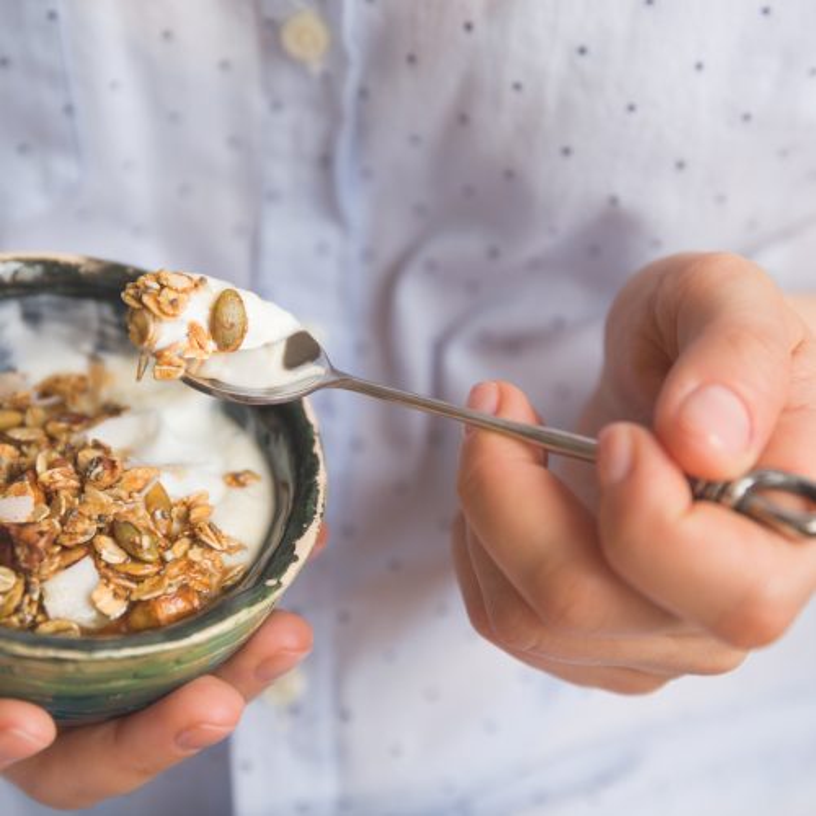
how big is the green pumpkin seed seen at [229, 320] lengthwise

About 0.5 inches.

What is the distance between the camera and the spoon handle seen at [480, 418]?

About 13.2 inches.

Is the breadth of the green pumpkin seed seen at [229, 320] smaller than 0.8 inches? Yes or no?

Yes.

What depth does the camera see the nut piece seen at [164, 609] at?

About 12.8 inches.

